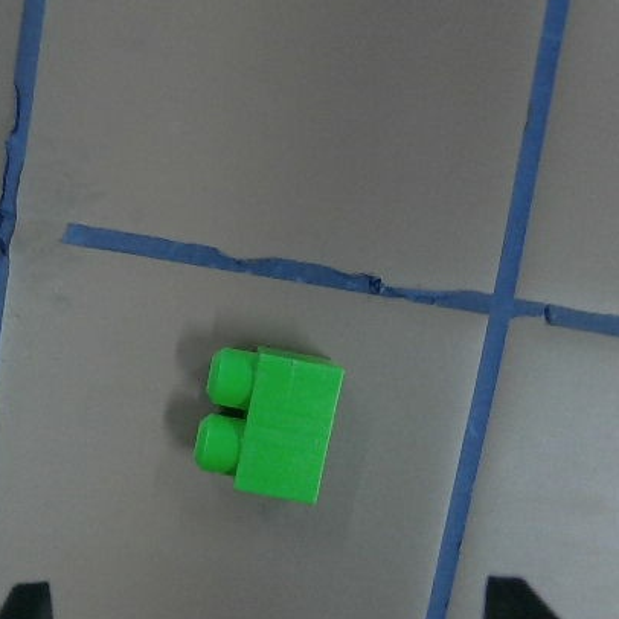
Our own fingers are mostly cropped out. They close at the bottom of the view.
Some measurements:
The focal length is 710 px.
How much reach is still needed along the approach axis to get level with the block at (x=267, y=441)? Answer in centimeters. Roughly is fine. 15
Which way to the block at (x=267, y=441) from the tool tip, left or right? right
